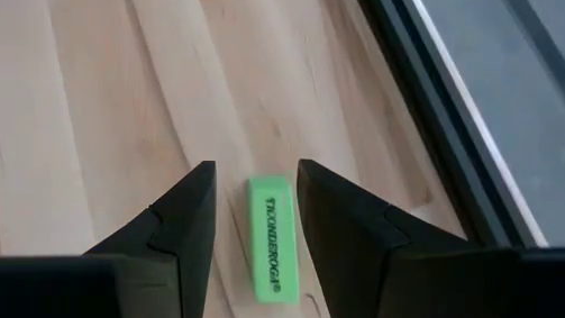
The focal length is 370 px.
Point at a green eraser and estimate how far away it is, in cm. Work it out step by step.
Location: (267, 238)
Opposite edges: (250, 241), (296, 239)
Size in the image = √((296 - 250)² + (241 - 239)²) = 46 px
Physical size ≈ 2.2 cm
Distance = focal length × physical size / size in the image = 370 × 2.2 / 46 = 17.7 cm
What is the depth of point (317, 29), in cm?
22.4
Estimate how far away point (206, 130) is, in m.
0.201
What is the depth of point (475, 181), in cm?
18.8
